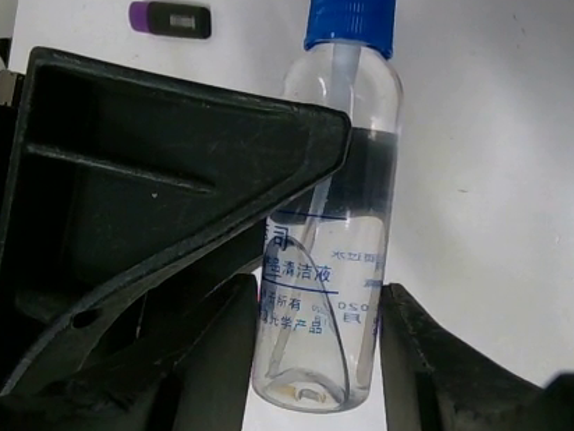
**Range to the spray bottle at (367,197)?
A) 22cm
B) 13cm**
B

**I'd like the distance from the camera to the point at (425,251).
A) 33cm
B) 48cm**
A

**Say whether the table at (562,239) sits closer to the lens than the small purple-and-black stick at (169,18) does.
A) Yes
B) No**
A

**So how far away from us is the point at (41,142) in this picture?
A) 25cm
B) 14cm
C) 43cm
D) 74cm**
B

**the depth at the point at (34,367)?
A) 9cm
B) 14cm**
B

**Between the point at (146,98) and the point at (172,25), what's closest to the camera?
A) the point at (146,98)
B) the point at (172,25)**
A

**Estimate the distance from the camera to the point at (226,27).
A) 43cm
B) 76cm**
A

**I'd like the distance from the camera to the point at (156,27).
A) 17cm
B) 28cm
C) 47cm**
C

